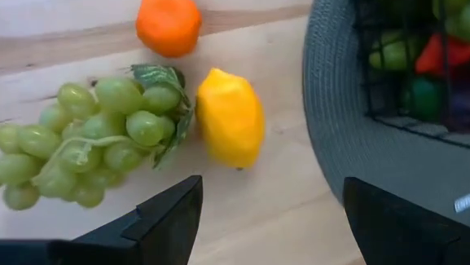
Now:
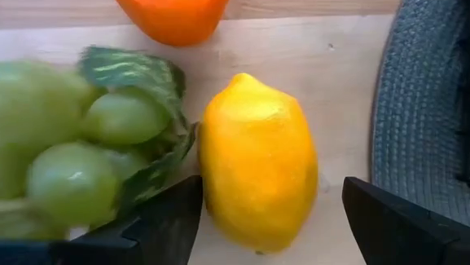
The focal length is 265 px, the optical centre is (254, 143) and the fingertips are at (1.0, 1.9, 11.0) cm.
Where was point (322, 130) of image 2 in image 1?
[271, 95]
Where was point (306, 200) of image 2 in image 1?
[260, 130]
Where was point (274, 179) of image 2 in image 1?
[240, 120]
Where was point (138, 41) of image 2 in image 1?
[151, 57]
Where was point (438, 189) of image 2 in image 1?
[354, 124]
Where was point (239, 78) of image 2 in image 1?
[213, 71]
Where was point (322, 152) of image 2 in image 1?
[274, 109]
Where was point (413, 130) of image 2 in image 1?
[331, 88]
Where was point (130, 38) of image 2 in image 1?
[145, 56]
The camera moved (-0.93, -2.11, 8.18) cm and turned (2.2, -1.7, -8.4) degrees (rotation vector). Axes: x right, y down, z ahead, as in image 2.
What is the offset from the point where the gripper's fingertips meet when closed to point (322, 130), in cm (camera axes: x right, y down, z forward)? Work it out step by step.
Match in image 1: (271, 95)
Lens distortion: small
With the camera's turn undone = (271, 95) rotated by (-2.2, 1.7, 8.4) degrees = (285, 109)
Disparity in x = 285 − 322 = -37 px
Pixels from centre = 285 − 254 = 31 px
Depth = (focal length × move right − pixels from centre × move ahead) / disparity = (265 × (-0.93) − 31 × 8.18) / (-37) = (-246.45 − 253.58) / (-37) = -500.03 / (-37) = 13.5 cm
Right of the camera = (x − centre x) × depth / focal length = (322 − 254) × 13.5 / 265 = 3.5 cm
Down from the camera = (y − centre y) × depth / focal length = (130 − 143) × 13.5 / 265 = -0.7 cm
From the fingertips = (right, down, depth) − fingertips = (3.5, -0.7, 13.5) − (1.0, 1.9, 11.0) = (2.5, -2.6, 2.5) cm
If I closed now, would that point be between the fingertips? no
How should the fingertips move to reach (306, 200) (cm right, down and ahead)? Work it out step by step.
Match in image 1: (260, 130)
Lens distortion: small
With the camera's turn undone = (260, 130) rotated by (-2.2, 1.7, 8.4) degrees = (269, 142)
Disparity in y = 142 − 200 = -58 px
Pixels from centre = 142 − 143 = -1 px
Depth = (focal length × move down − pixels from centre × move ahead) / disparity = (265 × (-2.11) − (-1) × 8.18) / (-58) = (-559.15 − (-8.18)) / (-58) = -550.97 / (-58) = 9.5 cm
Right of the camera = (x − centre x) × depth / focal length = (306 − 254) × 9.5 / 265 = 1.9 cm
Down from the camera = (y − centre y) × depth / focal length = (200 − 143) × 9.5 / 265 = 2.0 cm
From the fingertips = (right, down, depth) − fingertips = (1.9, 2.0, 9.5) − (1.0, 1.9, 11.0) = (0.9, 0.1, -1.5) cm
If I closed now, would that point be between the fingertips? yes
